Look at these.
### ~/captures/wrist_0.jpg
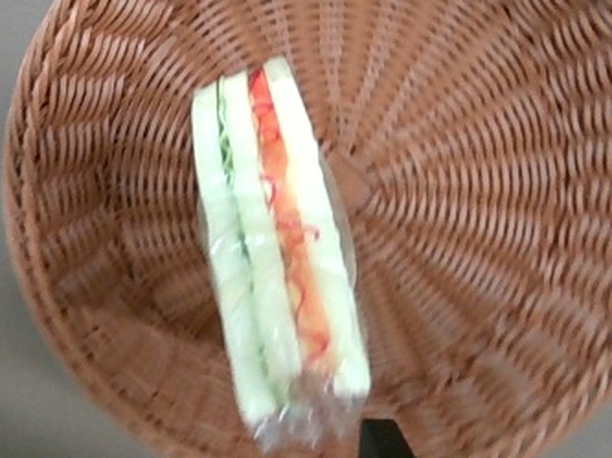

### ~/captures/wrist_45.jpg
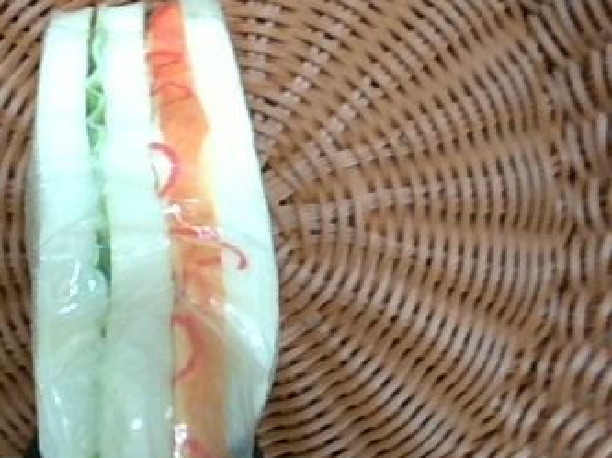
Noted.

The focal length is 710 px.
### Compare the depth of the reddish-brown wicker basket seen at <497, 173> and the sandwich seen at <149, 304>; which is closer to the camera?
sandwich

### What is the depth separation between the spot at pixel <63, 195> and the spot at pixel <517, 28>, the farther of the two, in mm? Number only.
89

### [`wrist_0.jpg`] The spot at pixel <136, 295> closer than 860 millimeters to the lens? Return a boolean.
true

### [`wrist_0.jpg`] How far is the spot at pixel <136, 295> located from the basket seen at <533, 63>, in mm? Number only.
218

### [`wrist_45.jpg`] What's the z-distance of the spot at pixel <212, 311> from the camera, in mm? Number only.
131

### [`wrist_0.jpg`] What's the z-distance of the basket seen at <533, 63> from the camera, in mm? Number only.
340

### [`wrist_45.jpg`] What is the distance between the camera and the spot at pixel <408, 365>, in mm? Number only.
231

